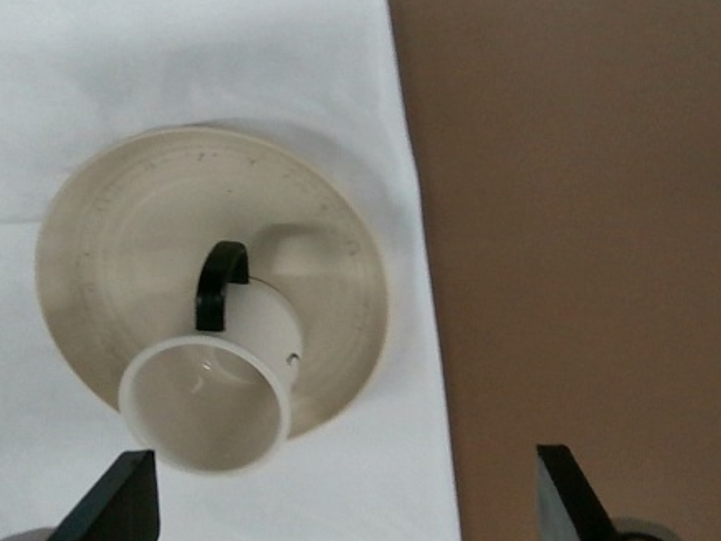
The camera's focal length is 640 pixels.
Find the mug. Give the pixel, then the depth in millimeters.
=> 207,401, 461 mm
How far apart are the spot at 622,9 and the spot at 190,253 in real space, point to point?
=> 303 mm
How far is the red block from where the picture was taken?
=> Not visible
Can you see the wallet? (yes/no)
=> No
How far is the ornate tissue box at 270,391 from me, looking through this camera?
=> Not in view
